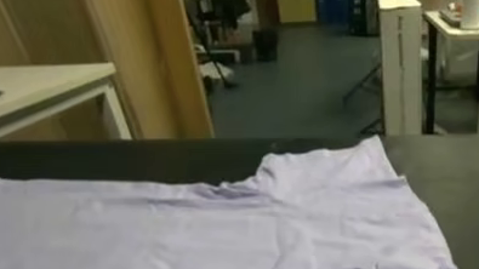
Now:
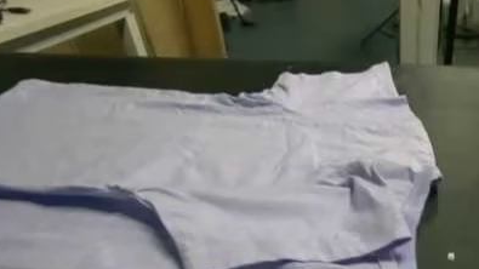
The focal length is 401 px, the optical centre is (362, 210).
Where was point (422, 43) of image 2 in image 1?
[406, 101]
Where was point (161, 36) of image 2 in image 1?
[144, 105]
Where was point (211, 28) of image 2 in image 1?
[194, 93]
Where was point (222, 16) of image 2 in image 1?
[205, 80]
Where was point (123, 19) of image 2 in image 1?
[102, 95]
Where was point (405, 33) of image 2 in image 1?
[388, 93]
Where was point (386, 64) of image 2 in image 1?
[377, 138]
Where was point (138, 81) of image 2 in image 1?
[108, 169]
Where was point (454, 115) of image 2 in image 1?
[454, 195]
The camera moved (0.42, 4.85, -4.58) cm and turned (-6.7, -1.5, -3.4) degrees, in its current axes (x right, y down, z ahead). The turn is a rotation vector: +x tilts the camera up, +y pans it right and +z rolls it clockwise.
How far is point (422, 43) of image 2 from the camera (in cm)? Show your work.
Same point in image 1: (406, 101)
Lens distortion: small
Corrected for the turn = (406, 101) rotated by (6.7, 1.5, 3.4) degrees = (427, 52)
Disparity in y = 52 - 43 = 9 px, too small to triangulate
Depth by eye ≈ 119.3 cm
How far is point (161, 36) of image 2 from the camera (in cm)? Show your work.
Same point in image 1: (144, 105)
Lens distortion: small
Corrected for the turn = (144, 105) rotated by (6.7, 1.5, 3.4) degrees = (157, 42)
Disparity in y = 42 - 36 = 6 px, too small to triangulate
Depth by eye ≈ 199.8 cm
